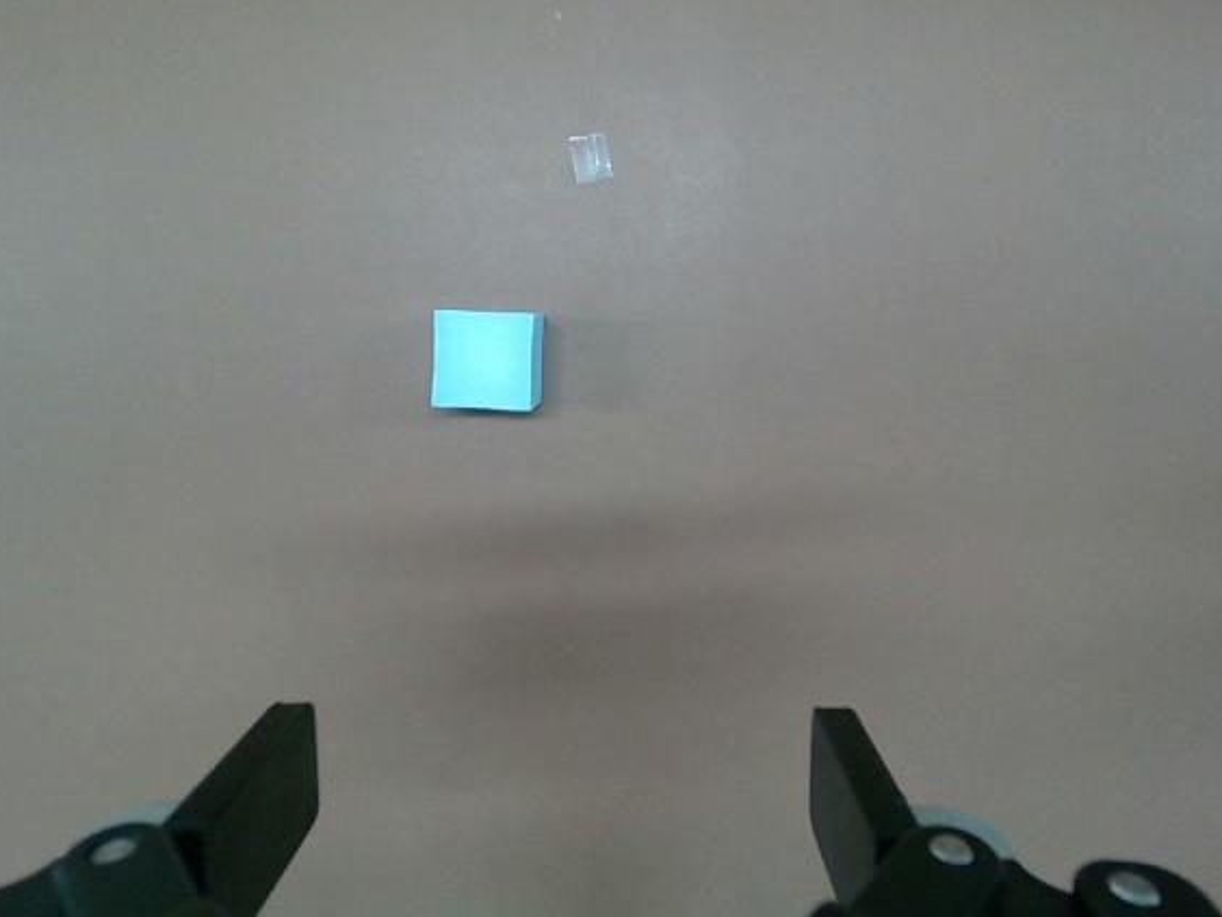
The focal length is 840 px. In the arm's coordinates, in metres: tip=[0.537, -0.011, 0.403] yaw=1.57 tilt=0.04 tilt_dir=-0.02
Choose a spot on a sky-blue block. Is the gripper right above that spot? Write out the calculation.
Sky-blue block: pixel (486, 347)
Spot straight below the gripper: (606, 422)
Offset right in the picture ≈ -0.073 m
Offset up in the picture ≈ 0.055 m
Picture right, in the arm's axes = (cos(yaw), sin(yaw)) = (cos(1.57), sin(1.57)) = (0.001, 1.000)
Picture up, in the arm's axes = (-sin(yaw), cos(yaw)) = (-1.000, 0.001)
Move = offset right × picture right + offset up × picture up = -0.073 × (0.001, 1.000) + 0.055 × (-1.000, 0.001) = (-0.055, -0.073) m
New position = tip + move = (0.537, -0.011) + (-0.055, -0.073) = (0.482, -0.084) m
Length of the move = √((-0.055)² + (-0.073)²) = 0.091 m
Lined up (within 0.02 m)? 0.091 ≥ 0.02, so no
